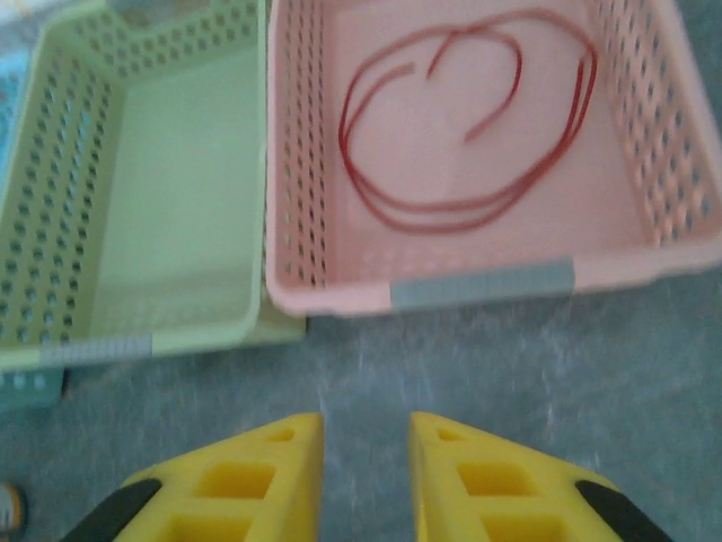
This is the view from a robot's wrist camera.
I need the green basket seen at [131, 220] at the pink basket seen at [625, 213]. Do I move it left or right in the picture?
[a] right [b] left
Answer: a
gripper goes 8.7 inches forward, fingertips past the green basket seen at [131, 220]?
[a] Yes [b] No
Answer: b
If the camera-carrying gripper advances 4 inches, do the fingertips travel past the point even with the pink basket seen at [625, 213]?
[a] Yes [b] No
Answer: b
